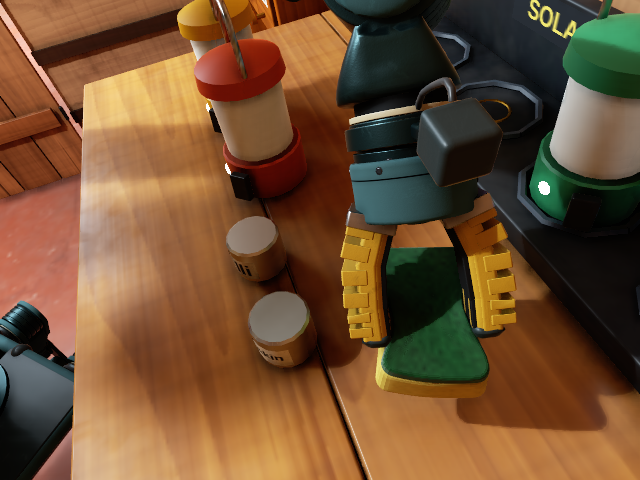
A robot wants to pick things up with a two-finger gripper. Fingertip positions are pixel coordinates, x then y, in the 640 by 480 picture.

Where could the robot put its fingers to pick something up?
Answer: [[225, 270], [294, 243]]

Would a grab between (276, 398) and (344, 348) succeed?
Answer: No

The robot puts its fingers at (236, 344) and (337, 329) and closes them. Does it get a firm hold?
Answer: Yes

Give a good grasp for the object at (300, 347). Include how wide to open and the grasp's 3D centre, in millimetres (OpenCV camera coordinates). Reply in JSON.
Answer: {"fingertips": [[246, 354], [326, 318]], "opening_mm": 69, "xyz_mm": [-27, 77, 366]}

